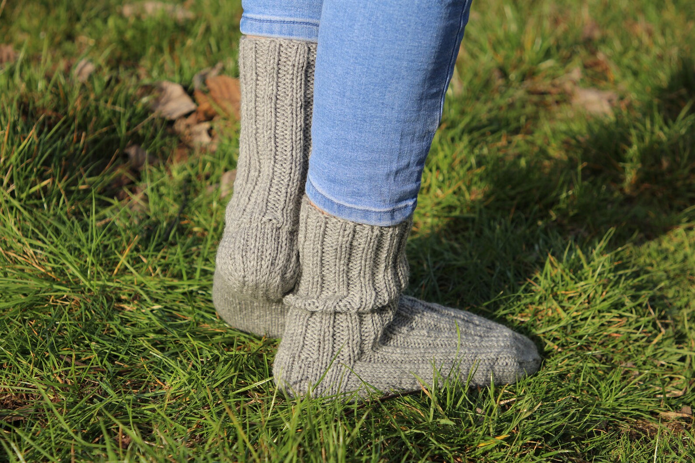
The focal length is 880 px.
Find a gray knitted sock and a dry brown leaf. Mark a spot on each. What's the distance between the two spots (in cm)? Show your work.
Gray knitted sock: pixel (267, 185), depth ≈ 75.7 cm
Dry brown leaf: pixel (594, 101), depth ≈ 127.9 cm
Offset across the image ≈ 45.5 cm
Depth offset = 127.9 − 75.7 = 52.2 cm
Straight-line distance = √(offset across the image² + depth offset²) = √(45.5² + 52.2²) = 69.2 cm
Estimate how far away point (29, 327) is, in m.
0.791
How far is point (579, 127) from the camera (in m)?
1.202
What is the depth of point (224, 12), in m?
1.377
